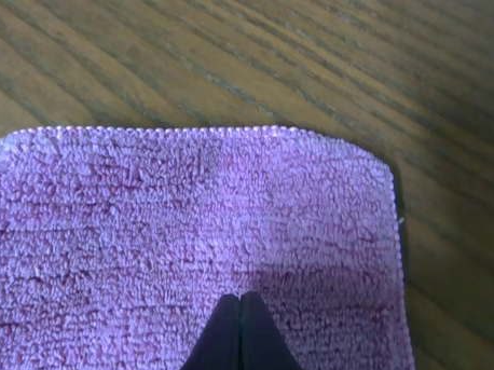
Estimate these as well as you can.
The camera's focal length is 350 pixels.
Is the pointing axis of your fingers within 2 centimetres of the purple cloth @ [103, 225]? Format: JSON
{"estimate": false}
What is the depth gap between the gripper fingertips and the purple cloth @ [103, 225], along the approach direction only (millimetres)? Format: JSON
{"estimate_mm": 26}
